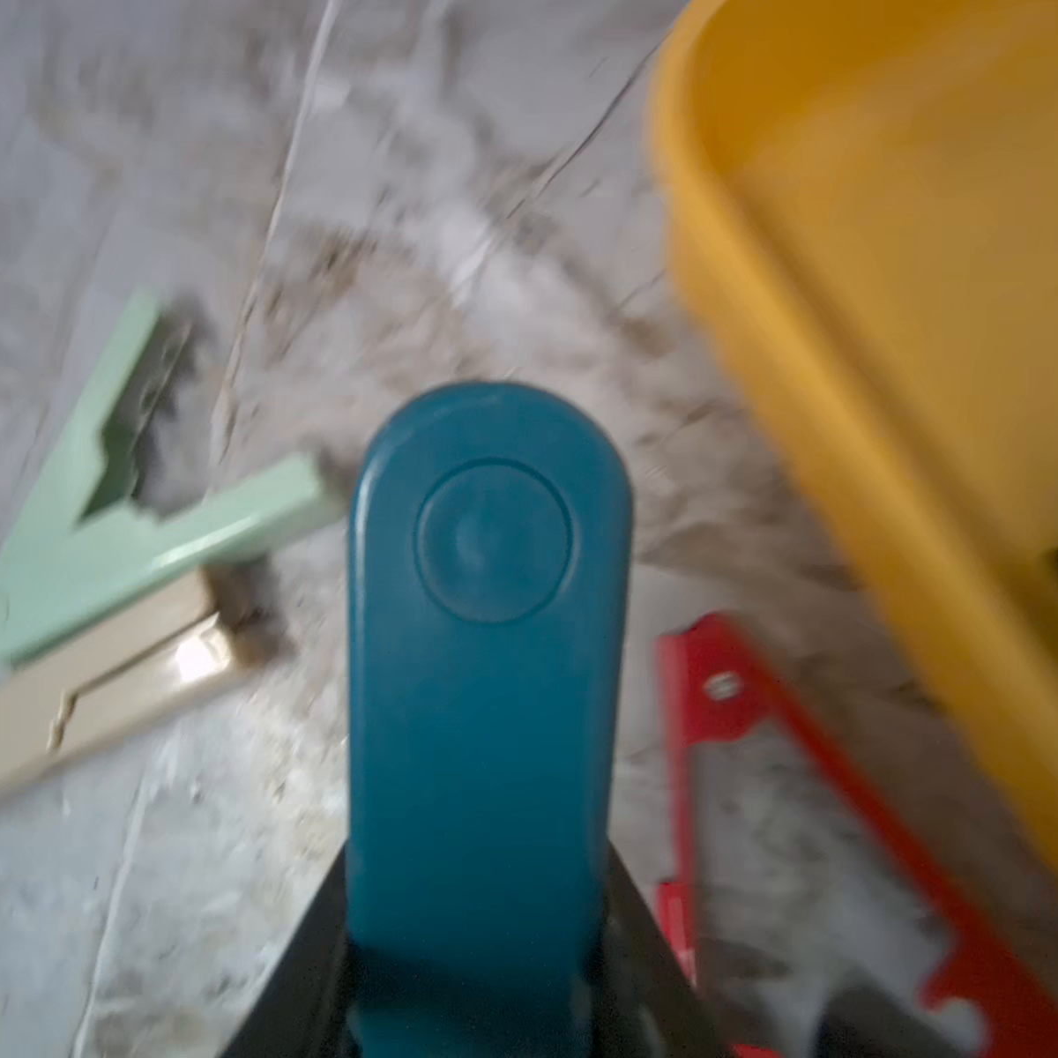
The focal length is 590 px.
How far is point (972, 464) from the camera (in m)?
0.193
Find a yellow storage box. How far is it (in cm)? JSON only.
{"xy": [972, 276], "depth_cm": 20.7}
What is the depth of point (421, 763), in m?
0.068
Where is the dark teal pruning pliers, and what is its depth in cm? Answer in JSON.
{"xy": [488, 659], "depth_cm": 6.6}
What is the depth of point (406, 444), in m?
0.064
